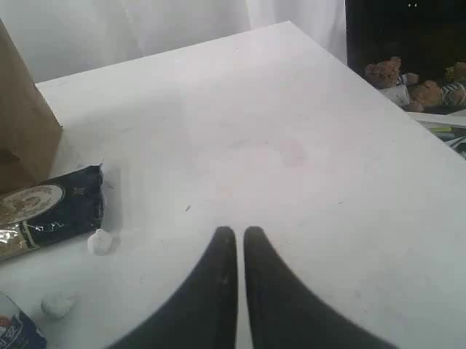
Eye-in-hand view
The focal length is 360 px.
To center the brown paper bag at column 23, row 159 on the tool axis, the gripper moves 9.1 inches to the left and 2.7 inches down.
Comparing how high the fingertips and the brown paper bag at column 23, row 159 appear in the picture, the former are lower.
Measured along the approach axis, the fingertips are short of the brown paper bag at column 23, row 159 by 11.0 inches.
